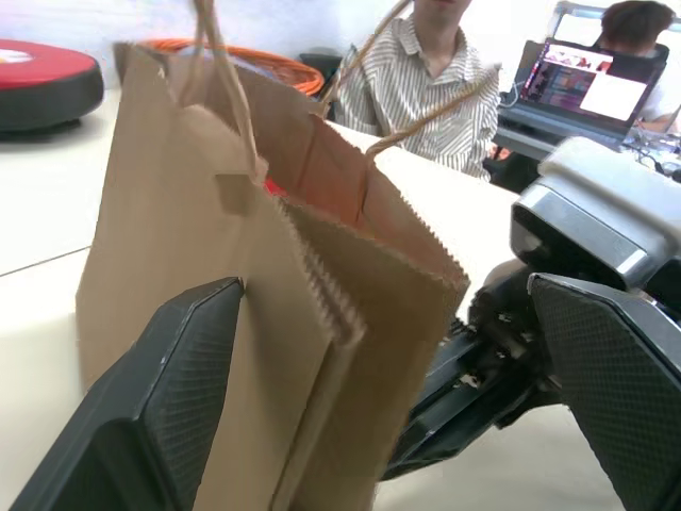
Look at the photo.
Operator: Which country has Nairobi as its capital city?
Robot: Kenya.
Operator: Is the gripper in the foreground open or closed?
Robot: Open.
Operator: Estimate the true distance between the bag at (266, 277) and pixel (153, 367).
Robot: 3.7 cm
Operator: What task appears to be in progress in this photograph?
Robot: Apparently handling a paper bag.
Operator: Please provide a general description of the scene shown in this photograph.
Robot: A brown paper bag with twisted handles stands on a pale tabletop, with dark gripper fingers in the foreground and another robotic device to the right. A round red and black object and an orange coil lie farther back on the left. In the background, a person in a striped shirt sits near the table, and another person is partly visible behind a lit computer screen.
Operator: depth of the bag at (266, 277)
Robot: 9.5 cm
